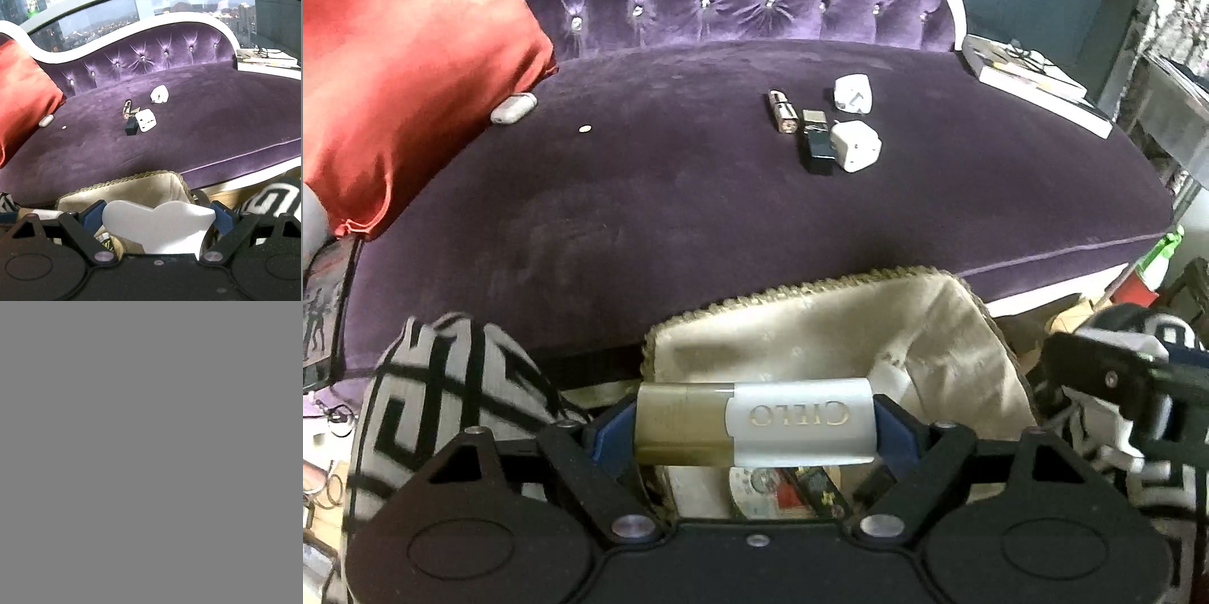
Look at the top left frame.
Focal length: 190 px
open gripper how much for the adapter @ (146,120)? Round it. 4 centimetres
